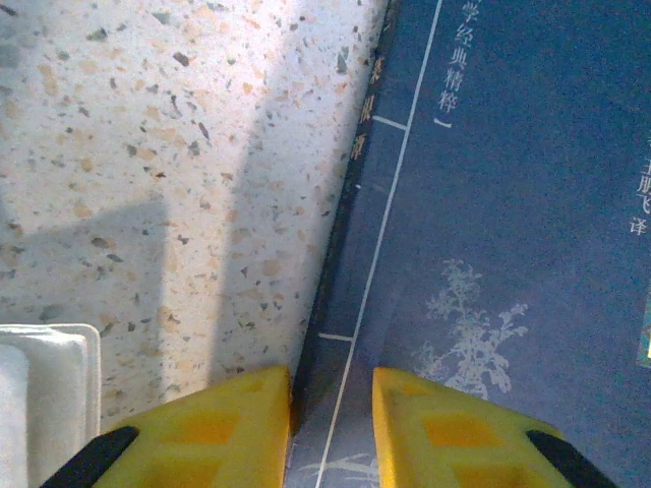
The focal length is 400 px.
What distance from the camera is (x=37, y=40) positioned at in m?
0.06

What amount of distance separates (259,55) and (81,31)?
31mm

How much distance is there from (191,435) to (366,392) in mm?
43

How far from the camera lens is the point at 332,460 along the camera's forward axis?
9.5 cm

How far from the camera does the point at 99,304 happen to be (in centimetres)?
7.4

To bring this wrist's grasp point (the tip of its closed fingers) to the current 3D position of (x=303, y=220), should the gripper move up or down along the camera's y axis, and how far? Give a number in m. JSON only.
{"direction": "up", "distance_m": 0.040}

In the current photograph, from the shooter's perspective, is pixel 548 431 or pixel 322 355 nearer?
pixel 548 431

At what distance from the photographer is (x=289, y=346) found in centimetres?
9.4

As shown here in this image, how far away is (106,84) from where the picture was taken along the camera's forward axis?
69 millimetres

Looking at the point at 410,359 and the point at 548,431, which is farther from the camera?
the point at 410,359

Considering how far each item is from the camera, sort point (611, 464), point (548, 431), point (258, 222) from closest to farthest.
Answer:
point (548, 431) → point (258, 222) → point (611, 464)

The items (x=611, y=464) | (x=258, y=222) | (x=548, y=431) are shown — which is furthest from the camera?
(x=611, y=464)

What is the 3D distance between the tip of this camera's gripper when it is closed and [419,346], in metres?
0.02

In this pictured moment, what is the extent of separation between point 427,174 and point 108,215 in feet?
0.22

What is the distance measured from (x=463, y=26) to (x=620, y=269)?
0.08m

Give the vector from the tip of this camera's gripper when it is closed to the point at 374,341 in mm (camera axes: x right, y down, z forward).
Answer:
(10, -11, 1)

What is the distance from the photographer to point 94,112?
0.227 feet

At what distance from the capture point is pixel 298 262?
9.2cm

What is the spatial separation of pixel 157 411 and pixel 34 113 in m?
0.06

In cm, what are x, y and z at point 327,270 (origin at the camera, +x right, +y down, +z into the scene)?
(0.0, 0.6, 9.2)

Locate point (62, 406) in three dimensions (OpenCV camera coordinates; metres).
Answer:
(-0.048, 0.030, 0.072)

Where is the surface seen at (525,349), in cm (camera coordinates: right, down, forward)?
(5.2, 2.8, 10.3)

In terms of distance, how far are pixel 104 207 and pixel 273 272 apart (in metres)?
0.04

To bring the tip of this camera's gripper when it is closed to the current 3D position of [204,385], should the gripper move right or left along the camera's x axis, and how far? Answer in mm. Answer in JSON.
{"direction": "left", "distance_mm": 28}

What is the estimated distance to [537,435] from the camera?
61 millimetres

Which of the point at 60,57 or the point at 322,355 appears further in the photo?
the point at 322,355

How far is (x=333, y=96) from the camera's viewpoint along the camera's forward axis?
8.9cm
